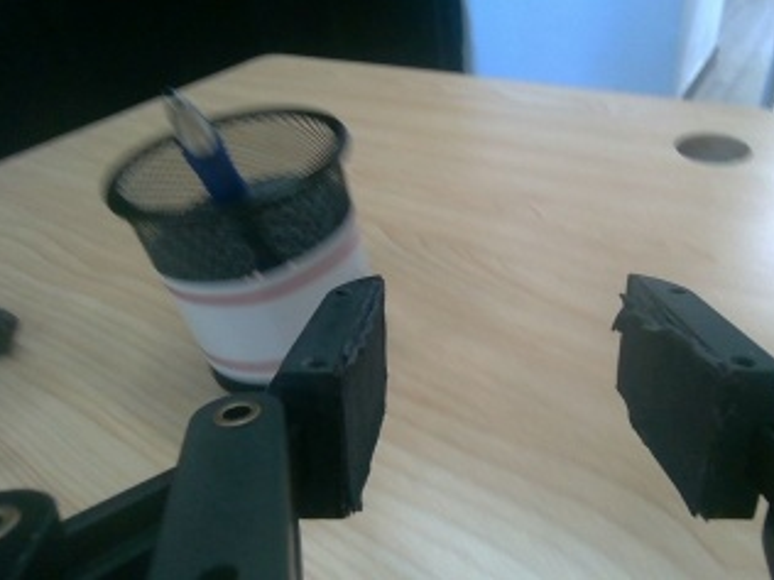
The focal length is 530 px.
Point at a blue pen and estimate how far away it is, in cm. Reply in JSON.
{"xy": [206, 155], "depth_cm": 17.8}
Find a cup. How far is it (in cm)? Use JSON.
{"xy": [253, 255], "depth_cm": 18.6}
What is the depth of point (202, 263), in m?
0.183
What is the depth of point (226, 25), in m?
1.289
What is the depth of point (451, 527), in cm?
18.3
